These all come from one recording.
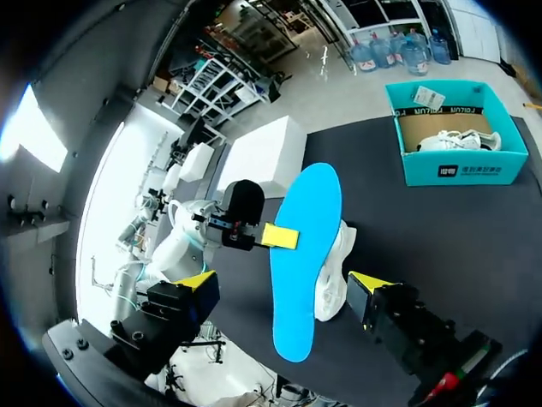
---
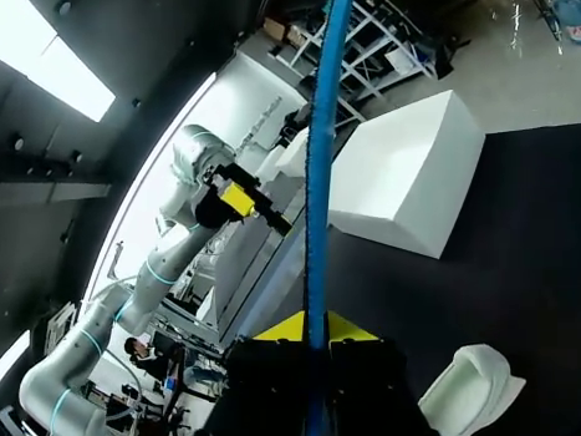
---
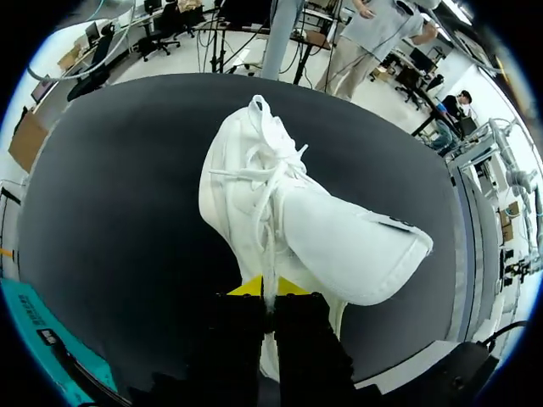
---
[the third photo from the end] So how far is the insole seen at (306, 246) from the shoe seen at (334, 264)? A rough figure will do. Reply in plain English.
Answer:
Looks like 25cm.
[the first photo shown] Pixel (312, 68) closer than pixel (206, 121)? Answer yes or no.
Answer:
yes
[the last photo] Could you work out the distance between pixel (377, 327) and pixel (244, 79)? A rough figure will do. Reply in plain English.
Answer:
roughly 61cm
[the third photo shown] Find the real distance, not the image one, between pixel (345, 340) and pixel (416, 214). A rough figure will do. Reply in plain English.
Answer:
About 32cm.
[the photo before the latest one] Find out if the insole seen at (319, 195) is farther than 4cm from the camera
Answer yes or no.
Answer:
yes
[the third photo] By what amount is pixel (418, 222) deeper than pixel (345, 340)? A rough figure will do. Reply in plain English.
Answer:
It's 11cm farther away.
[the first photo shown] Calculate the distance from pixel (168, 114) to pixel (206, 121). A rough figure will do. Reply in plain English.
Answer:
Looks like 117cm.
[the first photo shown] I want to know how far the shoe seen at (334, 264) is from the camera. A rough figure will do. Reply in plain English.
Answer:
Somewhere near 39cm.
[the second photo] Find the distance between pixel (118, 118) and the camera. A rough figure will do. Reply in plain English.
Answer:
It's 354cm away.
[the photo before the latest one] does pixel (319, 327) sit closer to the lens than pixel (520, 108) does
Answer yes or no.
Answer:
yes
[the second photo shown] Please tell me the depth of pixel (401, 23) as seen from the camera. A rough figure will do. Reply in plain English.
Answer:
227cm or so.
